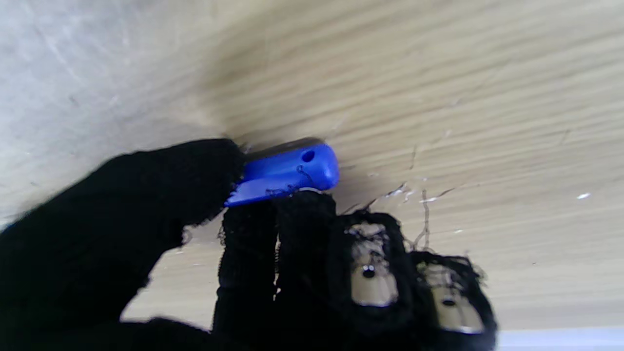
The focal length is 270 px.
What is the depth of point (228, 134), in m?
0.083
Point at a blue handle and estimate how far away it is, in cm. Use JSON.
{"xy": [300, 168], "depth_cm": 8.5}
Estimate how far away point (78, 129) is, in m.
0.084
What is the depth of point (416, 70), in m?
0.065
